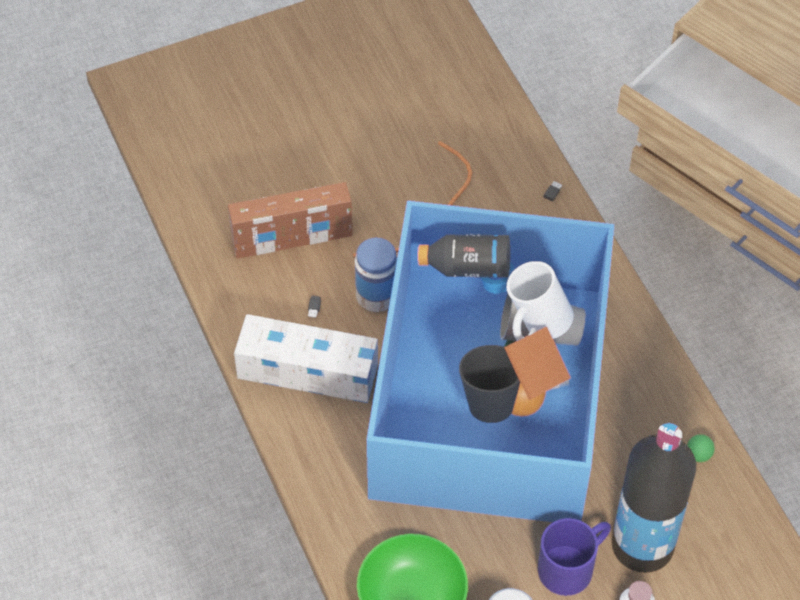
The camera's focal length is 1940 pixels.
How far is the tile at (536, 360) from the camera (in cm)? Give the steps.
Real size ≈ 7.9 cm
Opposite edges: (525, 337), (549, 388)
Size in the image = sqrt((549 - 525)^2 + (388 - 337)^2) = 56 px
Depth = focal length * real size / size in the image = 1940 * 7.9 / 56 = 273.7 cm
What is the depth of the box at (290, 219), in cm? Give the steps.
Real size ≈ 18.3 cm
Opposite edges: (231, 231), (351, 208)
Size in the image = sqrt((351 - 231)^2 + (231 - 208)^2) = 122 px
Depth = focal length * real size / size in the image = 1940 * 18.3 / 122 = 291.0 cm
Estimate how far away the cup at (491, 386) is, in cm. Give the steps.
Real size ≈ 10.7 cm
Opposite edges: (481, 346), (501, 420)
Size in the image = sqrt((501 - 481)^2 + (420 - 346)^2) = 77 px
Depth = focal length * real size / size in the image = 1940 * 10.7 / 77 = 269.6 cm
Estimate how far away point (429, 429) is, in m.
2.788
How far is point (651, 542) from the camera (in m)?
2.589
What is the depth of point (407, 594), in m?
2.645
